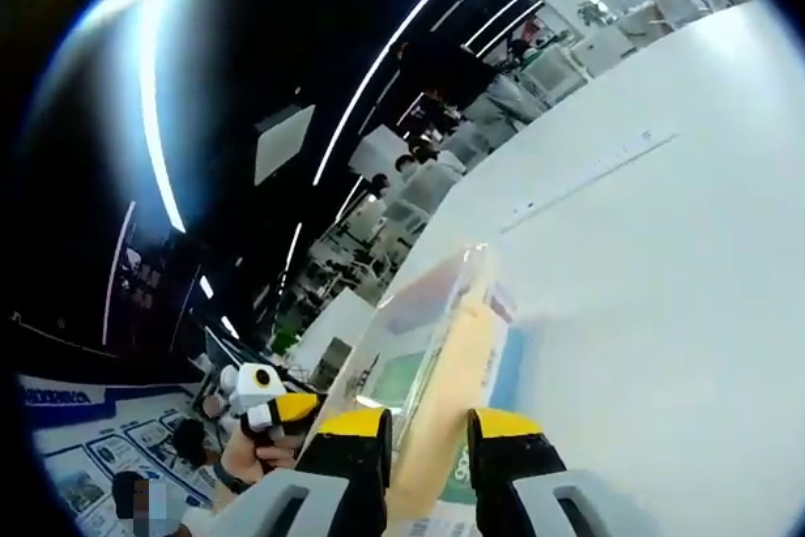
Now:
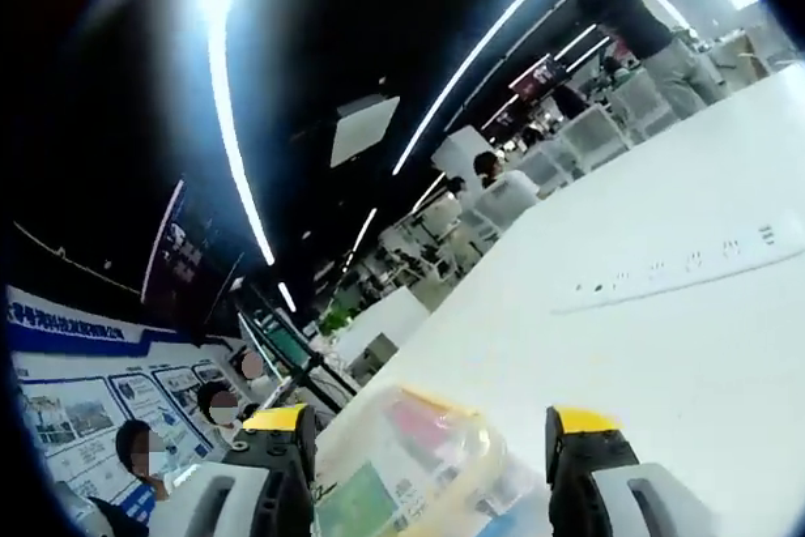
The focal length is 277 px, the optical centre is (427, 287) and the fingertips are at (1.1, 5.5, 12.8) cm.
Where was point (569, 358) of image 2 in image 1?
[521, 252]
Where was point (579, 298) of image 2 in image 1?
[517, 217]
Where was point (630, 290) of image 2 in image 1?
[555, 196]
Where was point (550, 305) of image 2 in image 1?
[497, 229]
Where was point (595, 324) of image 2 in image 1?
[534, 225]
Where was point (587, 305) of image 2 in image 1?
[525, 217]
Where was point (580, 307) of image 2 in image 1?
[520, 221]
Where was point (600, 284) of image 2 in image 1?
[531, 202]
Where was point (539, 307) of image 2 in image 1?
[488, 234]
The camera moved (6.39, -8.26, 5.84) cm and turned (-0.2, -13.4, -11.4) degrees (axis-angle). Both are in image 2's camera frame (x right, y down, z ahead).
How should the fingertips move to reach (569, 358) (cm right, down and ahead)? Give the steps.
In image 1: (521, 252)
Lens distortion: too large to triangulate
Depth by eye: about 22.9 cm
Right of the camera: about 13.2 cm
Down from the camera: about 6.7 cm
Offset = (right, down, depth) - fingertips = (13.2, 6.7, 22.9) - (1.1, 5.5, 12.8) = (12.1, 1.2, 10.1) cm
Between the fingers? no
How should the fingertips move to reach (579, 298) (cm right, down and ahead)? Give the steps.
In image 1: (517, 217)
Lens distortion: too large to triangulate
Depth by eye: about 29.0 cm
Right of the camera: about 17.8 cm
Down from the camera: about 1.3 cm
Offset = (right, down, depth) - fingertips = (17.8, 1.3, 29.0) - (1.1, 5.5, 12.8) = (16.7, -4.2, 16.2) cm
Between the fingers? no
